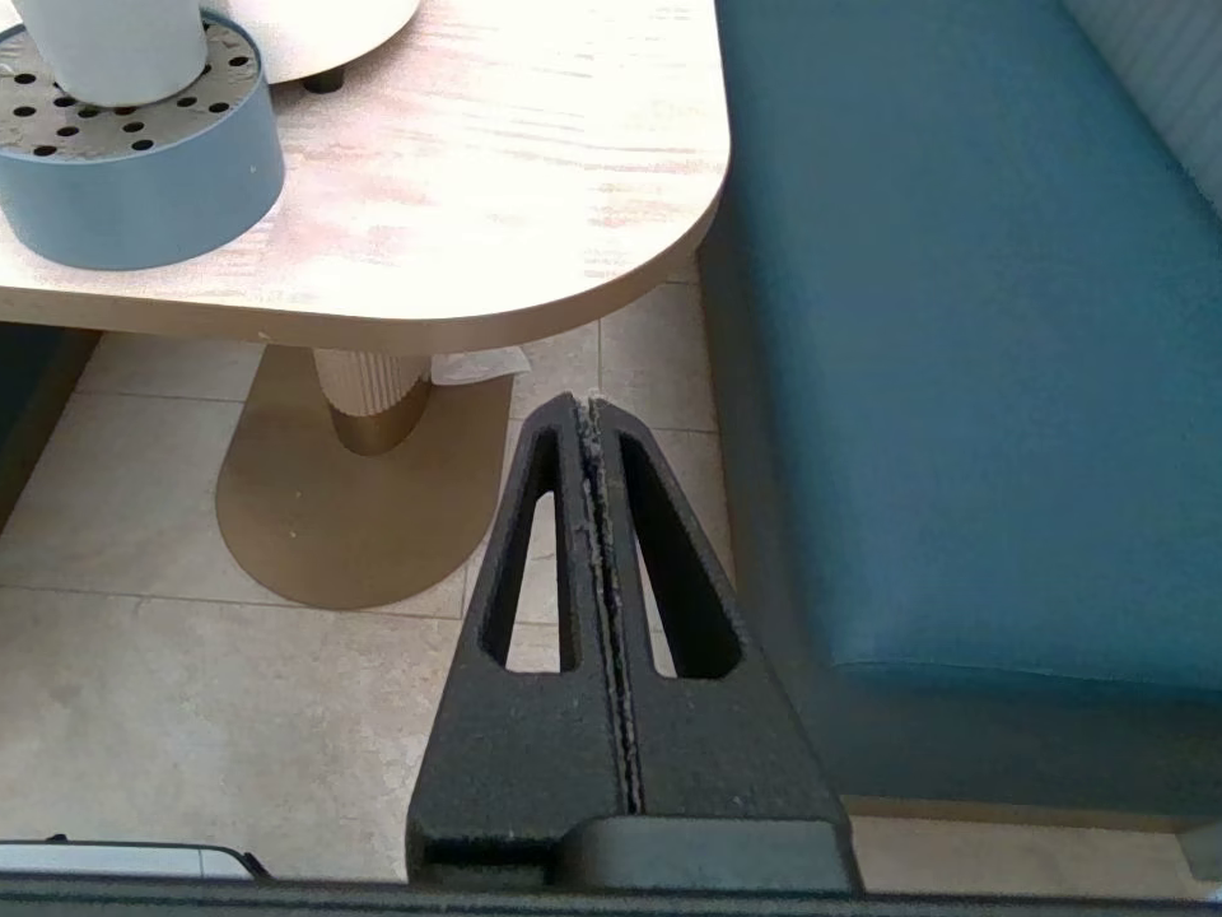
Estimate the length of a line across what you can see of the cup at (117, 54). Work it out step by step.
Physical span: about 6.0 cm
Opposite edges: (41, 54), (208, 54)
Apparent span = 208 - 41 = 167 px
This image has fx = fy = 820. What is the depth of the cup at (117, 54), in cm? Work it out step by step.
Distance = focal length * physical span / apparent span = 820 * 6.0 / 167 = 29.5 cm
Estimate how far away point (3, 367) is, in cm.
101.1
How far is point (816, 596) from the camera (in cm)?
61.4
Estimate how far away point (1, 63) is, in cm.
32.8
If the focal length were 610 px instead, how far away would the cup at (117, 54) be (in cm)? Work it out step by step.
Distance = focal length * physical span / apparent span = 610 * 6.0 / 167 = 21.9 cm
